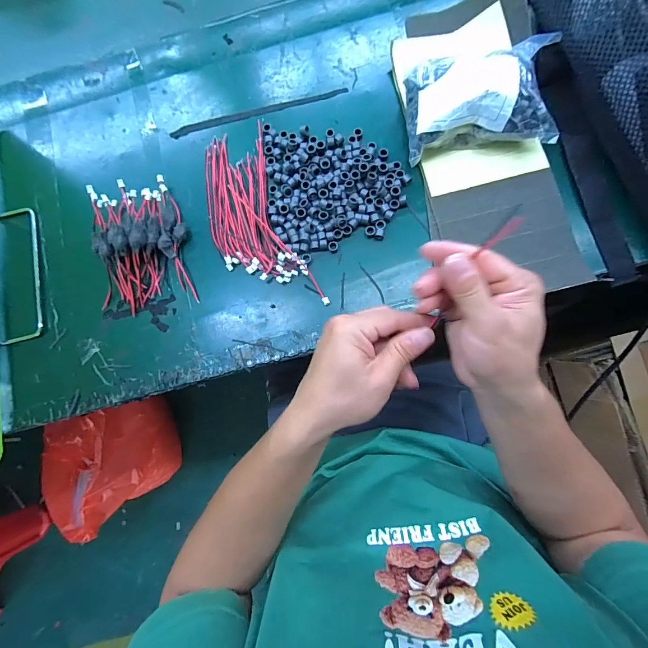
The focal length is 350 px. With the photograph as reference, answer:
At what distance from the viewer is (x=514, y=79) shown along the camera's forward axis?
0.31 meters

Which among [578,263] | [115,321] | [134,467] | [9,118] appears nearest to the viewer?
[578,263]

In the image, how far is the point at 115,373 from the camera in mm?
356

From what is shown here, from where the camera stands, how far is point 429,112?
12.68 inches

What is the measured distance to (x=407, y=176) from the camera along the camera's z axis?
357mm

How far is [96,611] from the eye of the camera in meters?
0.99

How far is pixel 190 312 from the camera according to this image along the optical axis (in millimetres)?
362

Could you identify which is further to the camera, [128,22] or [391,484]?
[128,22]

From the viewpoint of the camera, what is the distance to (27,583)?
0.98m

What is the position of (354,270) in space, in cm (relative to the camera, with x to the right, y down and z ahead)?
(3.1, -5.5, 35.7)

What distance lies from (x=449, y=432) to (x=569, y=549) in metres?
0.15

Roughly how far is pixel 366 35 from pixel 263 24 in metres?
0.12

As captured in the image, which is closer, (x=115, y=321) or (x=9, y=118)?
(x=115, y=321)

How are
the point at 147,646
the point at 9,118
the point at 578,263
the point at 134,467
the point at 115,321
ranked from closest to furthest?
1. the point at 147,646
2. the point at 578,263
3. the point at 115,321
4. the point at 9,118
5. the point at 134,467

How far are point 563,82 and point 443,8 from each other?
0.494ft

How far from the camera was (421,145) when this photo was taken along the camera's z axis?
340 millimetres

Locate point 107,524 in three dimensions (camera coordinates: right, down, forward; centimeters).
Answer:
(-62.2, 57.6, 99.9)

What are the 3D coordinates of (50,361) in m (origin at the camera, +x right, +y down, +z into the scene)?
(-0.286, 0.039, 0.363)

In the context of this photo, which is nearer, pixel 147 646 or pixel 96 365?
pixel 147 646

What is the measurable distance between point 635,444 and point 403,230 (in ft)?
1.51

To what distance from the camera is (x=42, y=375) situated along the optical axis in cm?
36.2

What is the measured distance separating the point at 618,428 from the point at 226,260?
1.902 feet

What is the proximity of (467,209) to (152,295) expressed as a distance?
0.33m
